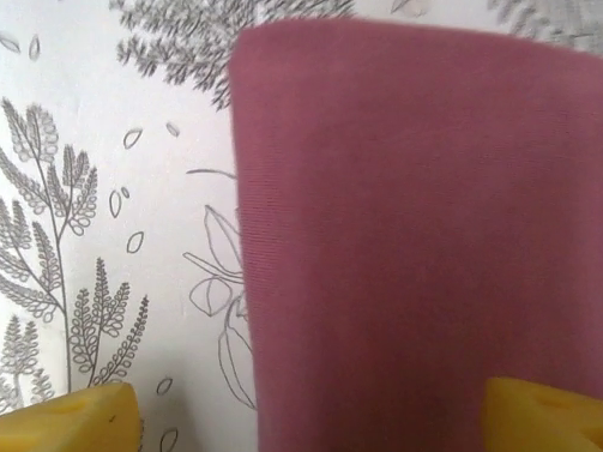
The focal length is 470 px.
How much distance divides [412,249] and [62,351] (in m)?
0.09

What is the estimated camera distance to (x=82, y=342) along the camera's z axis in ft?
0.35

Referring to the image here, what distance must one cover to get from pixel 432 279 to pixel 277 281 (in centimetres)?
3.9

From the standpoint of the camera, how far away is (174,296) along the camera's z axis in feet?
0.37

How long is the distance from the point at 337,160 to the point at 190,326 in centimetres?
5.5

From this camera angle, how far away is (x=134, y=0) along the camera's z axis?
113 mm

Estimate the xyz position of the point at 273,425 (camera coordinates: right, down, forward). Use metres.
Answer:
(-0.007, 0.048, 0.112)

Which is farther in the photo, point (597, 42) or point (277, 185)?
point (597, 42)

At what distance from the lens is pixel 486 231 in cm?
12.2

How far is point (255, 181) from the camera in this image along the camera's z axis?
4.53 inches

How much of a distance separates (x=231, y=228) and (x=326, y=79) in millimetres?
45

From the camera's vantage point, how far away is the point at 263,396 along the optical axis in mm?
113

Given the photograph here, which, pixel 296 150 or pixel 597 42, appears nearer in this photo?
pixel 296 150

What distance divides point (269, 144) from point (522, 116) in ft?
0.21

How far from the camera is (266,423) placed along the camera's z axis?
0.11 m

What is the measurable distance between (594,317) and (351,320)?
6.7 centimetres

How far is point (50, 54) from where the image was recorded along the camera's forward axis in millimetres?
109

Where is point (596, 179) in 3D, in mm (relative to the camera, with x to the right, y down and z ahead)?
(81, -13, 127)

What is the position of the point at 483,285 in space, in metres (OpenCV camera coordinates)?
(0.047, 0.016, 0.121)

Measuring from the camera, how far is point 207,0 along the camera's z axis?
0.381ft
